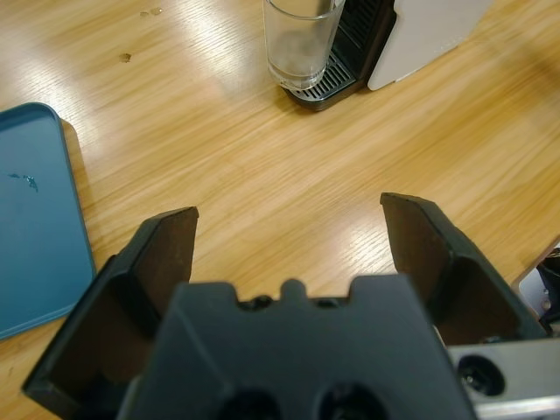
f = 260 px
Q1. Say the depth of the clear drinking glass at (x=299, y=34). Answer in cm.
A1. Around 22.6 centimetres.

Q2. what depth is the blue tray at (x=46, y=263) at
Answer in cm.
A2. Around 25.0 centimetres.

